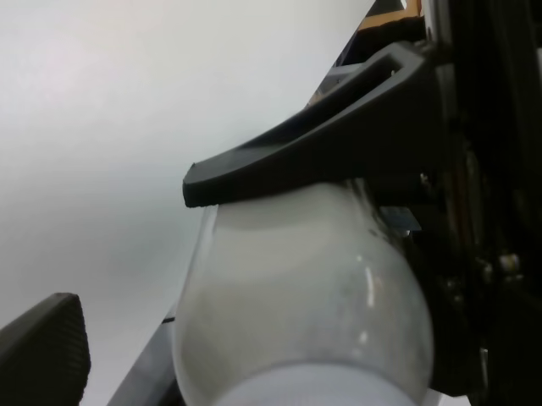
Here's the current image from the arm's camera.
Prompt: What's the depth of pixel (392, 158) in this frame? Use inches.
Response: About 4.8 inches.

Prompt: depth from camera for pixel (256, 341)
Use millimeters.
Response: About 117 millimeters.

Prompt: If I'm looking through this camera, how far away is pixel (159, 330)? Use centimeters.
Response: About 41.6 centimeters.

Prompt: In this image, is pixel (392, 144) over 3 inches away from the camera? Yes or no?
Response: Yes.

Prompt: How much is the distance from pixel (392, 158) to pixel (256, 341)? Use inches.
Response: About 2.1 inches.

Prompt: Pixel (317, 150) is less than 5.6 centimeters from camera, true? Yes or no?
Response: No.

